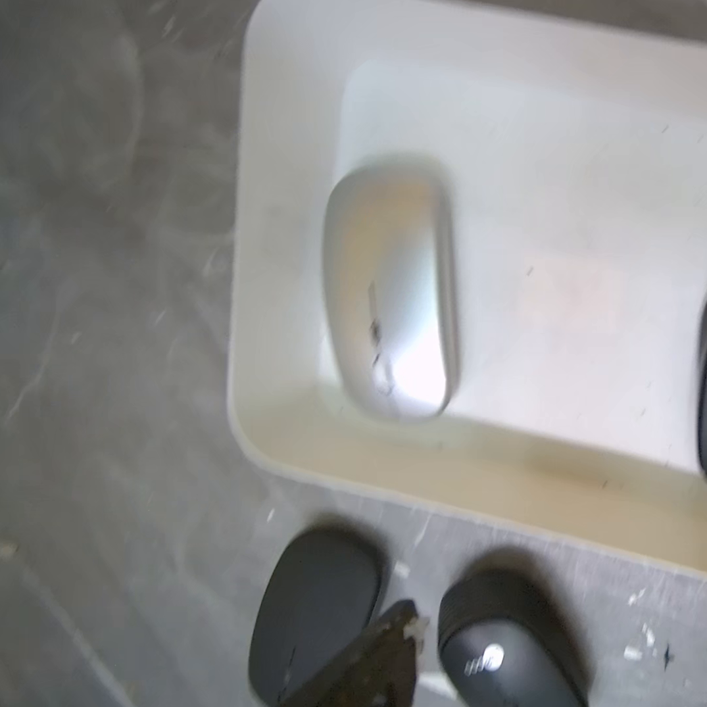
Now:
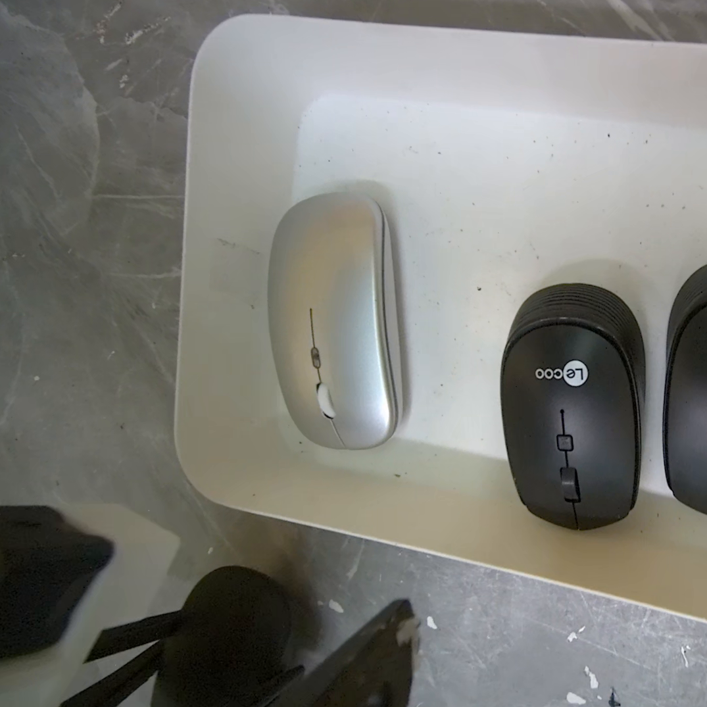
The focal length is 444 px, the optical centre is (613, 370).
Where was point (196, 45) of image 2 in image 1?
[253, 0]
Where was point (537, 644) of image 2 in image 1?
[598, 606]
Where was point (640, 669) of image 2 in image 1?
[694, 628]
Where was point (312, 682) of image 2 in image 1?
on the gripper
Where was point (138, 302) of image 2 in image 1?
[189, 266]
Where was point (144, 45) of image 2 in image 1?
out of view
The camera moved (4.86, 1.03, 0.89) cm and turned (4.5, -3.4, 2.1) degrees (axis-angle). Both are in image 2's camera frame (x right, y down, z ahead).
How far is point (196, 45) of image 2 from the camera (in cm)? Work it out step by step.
Same point in image 1: (253, 0)
Lens distortion: small, but non-square pixels can throw off triangulation
Estimated depth ≈ 22.8 cm
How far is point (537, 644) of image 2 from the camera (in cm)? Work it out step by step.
Same point in image 1: (598, 606)
Lens distortion: small, but non-square pixels can throw off triangulation
Estimated depth ≈ 22.0 cm
